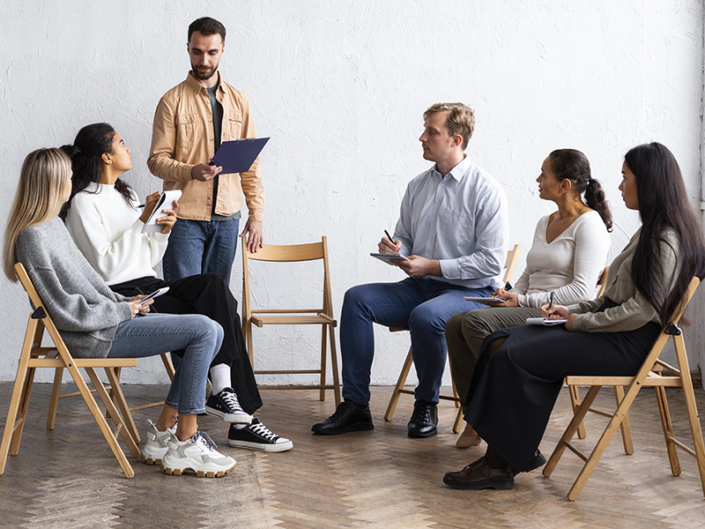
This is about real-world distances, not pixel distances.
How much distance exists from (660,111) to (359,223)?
1.95 m

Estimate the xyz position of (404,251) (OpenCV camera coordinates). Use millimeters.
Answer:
(262, -65, 4124)

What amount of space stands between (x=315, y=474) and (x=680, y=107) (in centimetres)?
325

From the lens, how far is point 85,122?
4.75m

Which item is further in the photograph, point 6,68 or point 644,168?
point 6,68

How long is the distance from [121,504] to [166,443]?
43 cm

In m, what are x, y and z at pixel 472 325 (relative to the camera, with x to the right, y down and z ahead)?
(0.51, 0.26, 3.44)

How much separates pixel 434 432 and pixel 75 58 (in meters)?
2.94

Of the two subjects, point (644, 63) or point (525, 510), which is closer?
point (525, 510)

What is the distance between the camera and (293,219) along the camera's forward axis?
488cm

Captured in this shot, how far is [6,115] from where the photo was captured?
186 inches

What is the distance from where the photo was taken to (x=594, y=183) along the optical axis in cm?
348

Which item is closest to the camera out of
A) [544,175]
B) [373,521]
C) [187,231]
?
[373,521]

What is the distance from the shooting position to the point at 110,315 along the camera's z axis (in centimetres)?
310

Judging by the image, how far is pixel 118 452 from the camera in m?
3.16

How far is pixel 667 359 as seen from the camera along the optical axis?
5.03 metres

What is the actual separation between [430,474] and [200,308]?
4.06ft

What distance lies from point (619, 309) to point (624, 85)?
8.03 ft

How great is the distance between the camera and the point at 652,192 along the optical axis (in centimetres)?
295

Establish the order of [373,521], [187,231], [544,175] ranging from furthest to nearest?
1. [187,231]
2. [544,175]
3. [373,521]

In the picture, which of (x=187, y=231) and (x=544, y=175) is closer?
(x=544, y=175)

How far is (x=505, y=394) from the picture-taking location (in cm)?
296

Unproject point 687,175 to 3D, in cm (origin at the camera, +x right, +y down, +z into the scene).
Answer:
(205, -55, 495)
